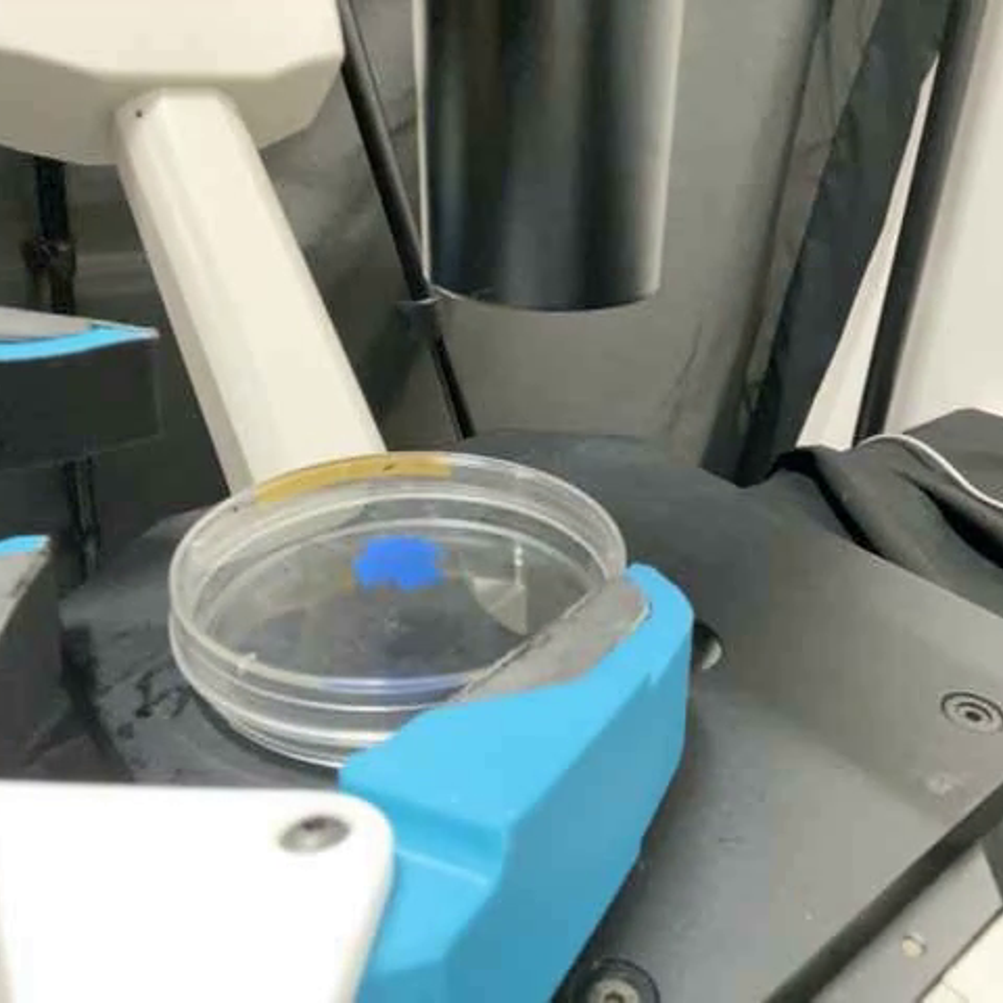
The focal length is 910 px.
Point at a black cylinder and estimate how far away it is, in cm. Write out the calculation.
Pixel: (552, 168)
Opposite edges: (421, 155), (669, 155)
Apparent size = 669 - 421 = 248 px
True size ≈ 4.3 cm
Distance = focal length * true size / apparent size = 910 * 4.3 / 248 = 15.8 cm
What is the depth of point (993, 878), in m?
0.16
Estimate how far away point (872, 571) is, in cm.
23.3
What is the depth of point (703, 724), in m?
0.18
